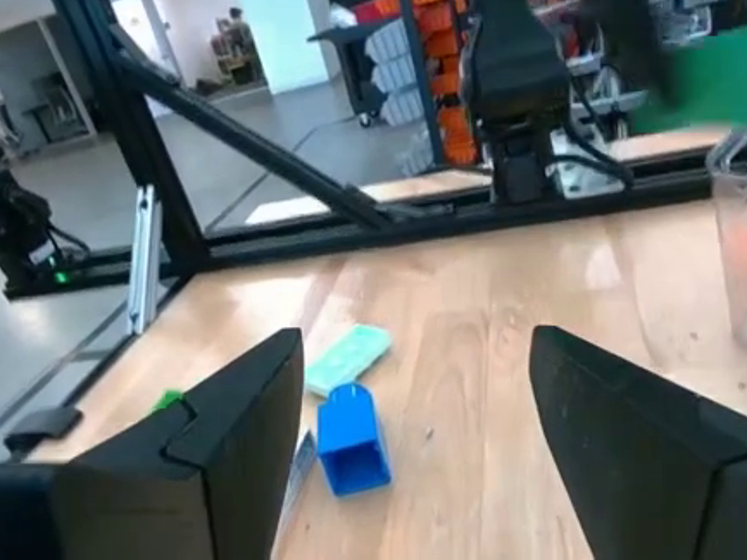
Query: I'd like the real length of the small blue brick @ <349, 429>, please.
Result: Approximately 5.6 cm.
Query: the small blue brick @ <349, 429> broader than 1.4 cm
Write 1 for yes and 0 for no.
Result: 1
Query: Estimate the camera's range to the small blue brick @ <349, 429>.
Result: Approximately 28.5 cm.
